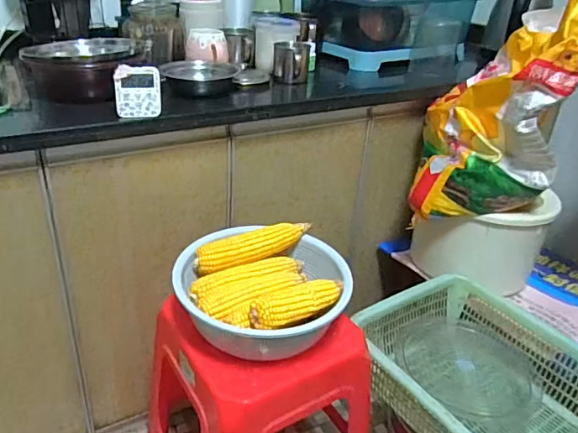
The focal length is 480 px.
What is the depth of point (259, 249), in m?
0.84
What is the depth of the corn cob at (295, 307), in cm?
72.2
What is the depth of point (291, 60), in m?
1.02
